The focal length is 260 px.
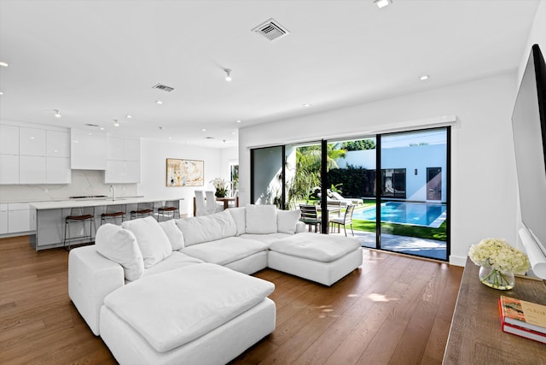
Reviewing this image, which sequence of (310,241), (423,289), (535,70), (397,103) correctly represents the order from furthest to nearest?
(397,103) → (310,241) → (423,289) → (535,70)

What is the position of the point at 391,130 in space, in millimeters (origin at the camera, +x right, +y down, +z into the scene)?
(2024, -891, 4453)

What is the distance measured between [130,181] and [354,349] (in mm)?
7832

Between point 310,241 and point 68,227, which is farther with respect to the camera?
point 68,227

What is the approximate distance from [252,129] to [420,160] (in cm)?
396

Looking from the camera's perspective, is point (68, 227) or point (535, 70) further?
point (68, 227)

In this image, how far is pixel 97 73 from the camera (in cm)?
337

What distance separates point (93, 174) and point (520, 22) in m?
9.06

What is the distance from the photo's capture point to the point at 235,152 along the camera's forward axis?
10484 mm

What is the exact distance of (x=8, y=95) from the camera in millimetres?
4180

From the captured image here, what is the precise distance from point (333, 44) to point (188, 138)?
669 cm

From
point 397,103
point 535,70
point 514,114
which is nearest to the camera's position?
point 535,70

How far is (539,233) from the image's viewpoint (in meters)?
1.36

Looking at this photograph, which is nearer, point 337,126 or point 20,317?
point 20,317

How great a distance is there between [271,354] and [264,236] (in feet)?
7.54

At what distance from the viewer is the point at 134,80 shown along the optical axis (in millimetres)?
3654

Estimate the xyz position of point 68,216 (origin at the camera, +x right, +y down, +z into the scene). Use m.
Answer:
(-3.87, 0.65, 4.92)

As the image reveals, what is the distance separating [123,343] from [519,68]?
489 cm

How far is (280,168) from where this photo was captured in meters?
6.32

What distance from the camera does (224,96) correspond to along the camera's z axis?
4.32 m

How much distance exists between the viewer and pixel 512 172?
3447 mm

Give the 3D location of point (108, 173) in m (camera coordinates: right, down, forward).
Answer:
(-4.69, -0.24, 7.43)

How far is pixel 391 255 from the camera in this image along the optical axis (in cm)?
442
